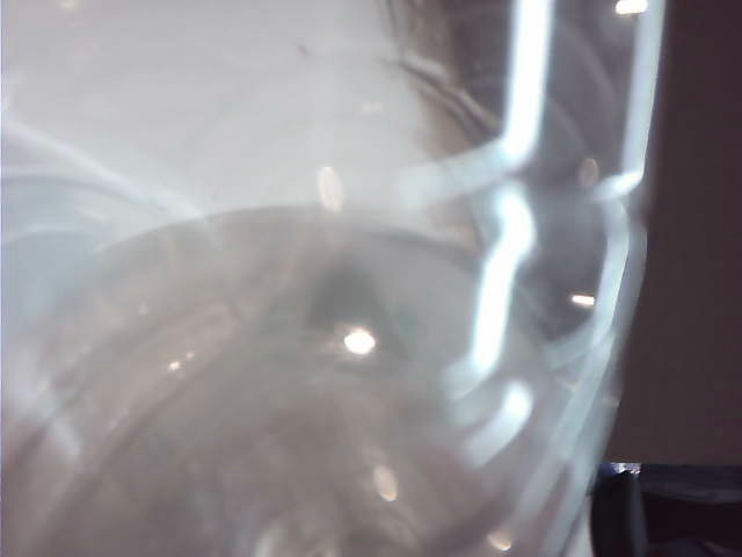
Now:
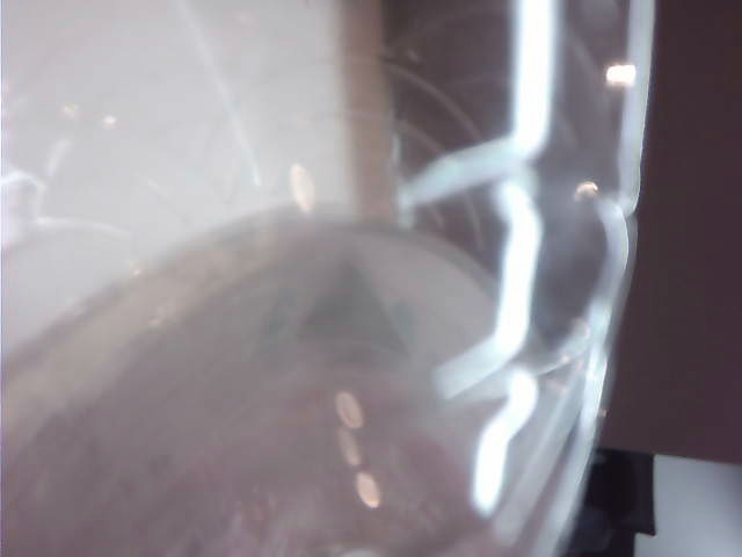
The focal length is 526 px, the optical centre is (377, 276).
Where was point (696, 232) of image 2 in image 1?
out of view
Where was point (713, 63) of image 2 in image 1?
out of view
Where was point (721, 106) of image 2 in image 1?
out of view
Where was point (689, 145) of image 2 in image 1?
out of view
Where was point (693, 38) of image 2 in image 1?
out of view
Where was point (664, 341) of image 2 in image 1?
out of view
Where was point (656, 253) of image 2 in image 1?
out of view
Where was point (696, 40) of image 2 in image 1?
out of view
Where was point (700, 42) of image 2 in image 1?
out of view
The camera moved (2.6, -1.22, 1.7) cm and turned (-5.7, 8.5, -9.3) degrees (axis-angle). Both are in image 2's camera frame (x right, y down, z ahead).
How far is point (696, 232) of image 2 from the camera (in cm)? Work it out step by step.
Same point in image 1: out of view, so can't triangulate
Estimated depth ≈ 40.6 cm
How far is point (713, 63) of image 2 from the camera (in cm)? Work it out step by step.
Same point in image 1: out of view, so can't triangulate
Estimated depth ≈ 37.6 cm
